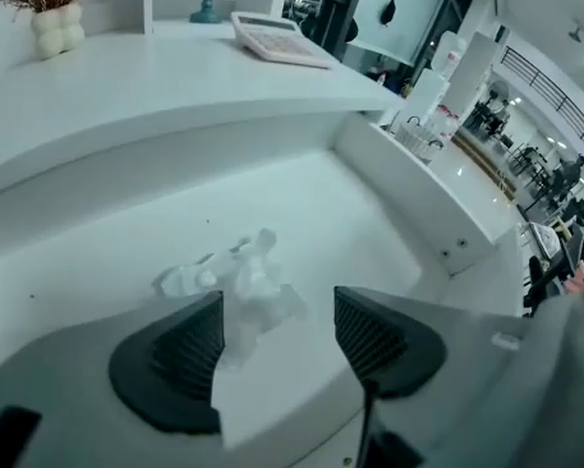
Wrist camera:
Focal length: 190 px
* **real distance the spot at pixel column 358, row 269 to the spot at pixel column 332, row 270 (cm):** 3.2
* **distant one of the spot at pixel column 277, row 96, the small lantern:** not in view
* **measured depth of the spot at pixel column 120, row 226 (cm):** 15.4
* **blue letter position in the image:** blue letter not found
